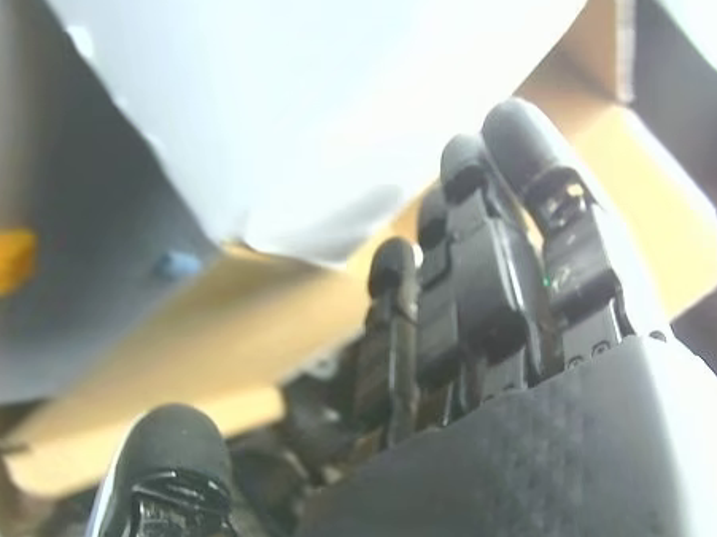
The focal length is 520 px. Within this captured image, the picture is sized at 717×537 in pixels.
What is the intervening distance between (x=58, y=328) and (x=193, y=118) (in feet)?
1.098

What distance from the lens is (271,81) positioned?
156 mm

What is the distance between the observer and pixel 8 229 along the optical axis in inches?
13.11

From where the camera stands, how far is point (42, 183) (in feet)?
1.059

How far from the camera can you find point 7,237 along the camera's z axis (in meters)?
0.331

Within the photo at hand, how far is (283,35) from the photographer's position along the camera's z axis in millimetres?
155

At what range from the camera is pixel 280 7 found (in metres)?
0.156

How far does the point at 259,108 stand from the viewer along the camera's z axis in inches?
6.17

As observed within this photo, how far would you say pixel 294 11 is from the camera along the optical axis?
154 mm

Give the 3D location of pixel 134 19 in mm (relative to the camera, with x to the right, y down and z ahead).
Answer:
(-70, -78, 183)

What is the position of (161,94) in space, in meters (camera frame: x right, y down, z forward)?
(-0.060, -0.053, 0.176)

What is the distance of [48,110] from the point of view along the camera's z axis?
291 mm

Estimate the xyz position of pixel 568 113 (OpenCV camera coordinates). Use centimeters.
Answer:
(12.0, -8.8, 30.2)

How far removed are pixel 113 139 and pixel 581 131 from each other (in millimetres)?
269
